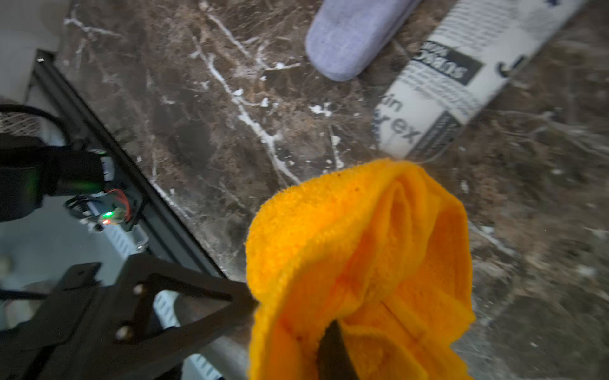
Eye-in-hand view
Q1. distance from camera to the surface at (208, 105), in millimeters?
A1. It's 270 millimeters away.

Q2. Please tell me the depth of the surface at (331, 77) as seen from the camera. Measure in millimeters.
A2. I'd estimate 191 millimeters.

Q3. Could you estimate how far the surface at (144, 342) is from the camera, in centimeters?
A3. Its depth is about 9.6 centimeters.

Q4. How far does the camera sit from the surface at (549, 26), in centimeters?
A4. That's 12.7 centimeters.

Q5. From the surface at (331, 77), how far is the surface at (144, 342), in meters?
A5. Roughly 0.208 meters.

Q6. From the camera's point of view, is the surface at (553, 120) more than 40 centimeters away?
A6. No

